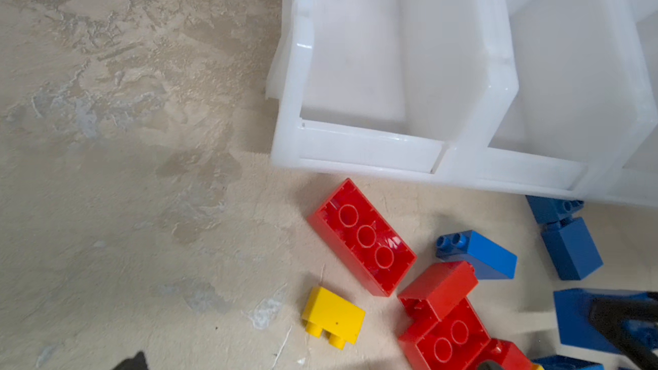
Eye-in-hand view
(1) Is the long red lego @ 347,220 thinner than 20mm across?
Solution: No
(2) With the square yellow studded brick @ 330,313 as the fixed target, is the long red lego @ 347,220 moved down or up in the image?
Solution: Down
